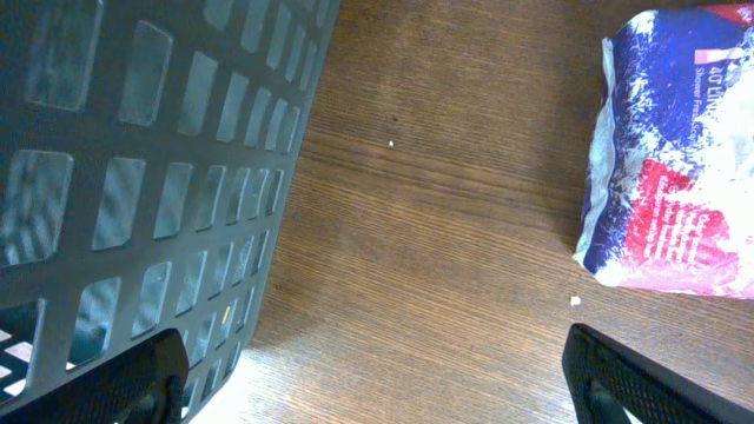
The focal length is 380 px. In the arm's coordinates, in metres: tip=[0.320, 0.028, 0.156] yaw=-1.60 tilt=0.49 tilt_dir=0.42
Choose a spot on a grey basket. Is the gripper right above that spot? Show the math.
Grey basket: pixel (160, 87)
Where the gripper would land: (432, 259)
Offset right in the image ≈ -0.066 m
Offset up in the image ≈ 0.070 m
Image right, in the arm's axes = (cos(yaw), sin(yaw)) = (cos(-1.60), sin(-1.60)) = (-0.029, -1.000)
Image up, in the arm's axes = (-sin(yaw), cos(yaw)) = (1.000, -0.029)
Move = offset right * image right + offset up * image up = -0.066 * (-0.029, -1.000) + 0.070 * (1.000, -0.029) = (0.072, 0.064) m
Target = tip + move = (0.320, 0.028) + (0.072, 0.064) = (0.392, 0.092) m
Length of the move = sqrt(0.072^2 + 0.064^2) = 0.096 m
Lined up (within 0.02 m)? 0.096 >= 0.02, so no
